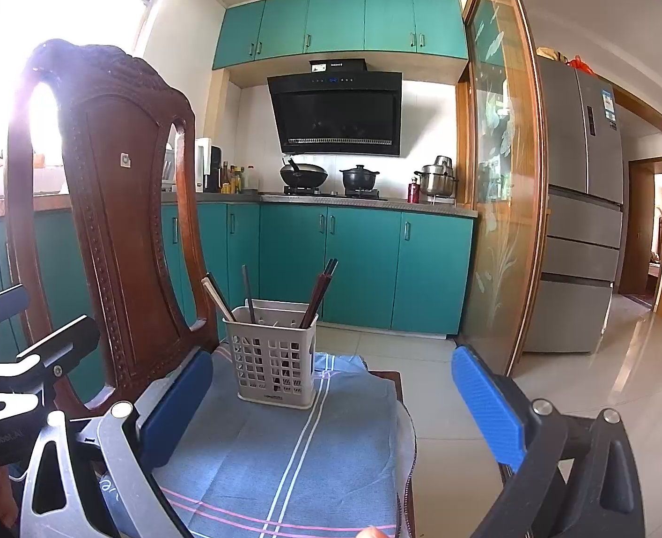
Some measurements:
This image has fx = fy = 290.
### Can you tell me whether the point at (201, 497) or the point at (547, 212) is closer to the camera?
the point at (201, 497)

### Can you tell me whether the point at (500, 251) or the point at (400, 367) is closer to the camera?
the point at (500, 251)

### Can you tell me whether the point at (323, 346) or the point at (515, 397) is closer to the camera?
the point at (515, 397)

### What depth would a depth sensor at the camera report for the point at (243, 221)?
1.501 m

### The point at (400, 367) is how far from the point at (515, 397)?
1.360 m

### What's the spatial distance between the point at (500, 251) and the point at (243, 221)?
1.286 m

